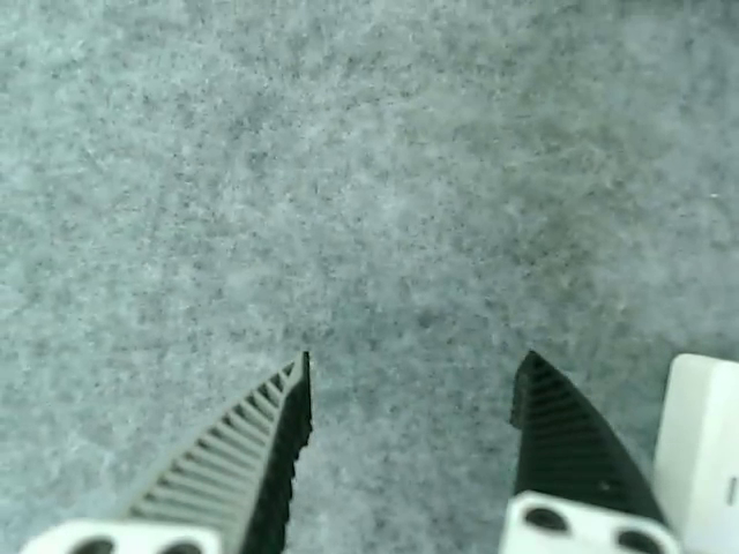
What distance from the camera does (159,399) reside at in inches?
5.50

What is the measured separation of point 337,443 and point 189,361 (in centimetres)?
4.5

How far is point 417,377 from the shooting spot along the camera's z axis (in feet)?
0.45

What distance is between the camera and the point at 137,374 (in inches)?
5.47

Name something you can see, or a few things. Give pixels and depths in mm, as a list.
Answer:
- outlet [702,450]: 119 mm
- grey bench [345,172]: 132 mm

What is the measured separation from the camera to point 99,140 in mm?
132

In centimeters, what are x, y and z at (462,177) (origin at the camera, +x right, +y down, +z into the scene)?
(2.6, -2.4, 13.2)

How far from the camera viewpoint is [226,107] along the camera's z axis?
0.13 meters

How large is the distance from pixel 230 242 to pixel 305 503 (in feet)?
0.24

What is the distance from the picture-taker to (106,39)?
0.425 ft

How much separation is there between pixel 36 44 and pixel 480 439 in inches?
5.93

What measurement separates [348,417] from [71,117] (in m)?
0.10

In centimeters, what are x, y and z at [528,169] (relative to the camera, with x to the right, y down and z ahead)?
(4.3, -2.6, 13.2)

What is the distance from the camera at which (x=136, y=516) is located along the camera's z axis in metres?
0.08

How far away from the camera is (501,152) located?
13.1 centimetres
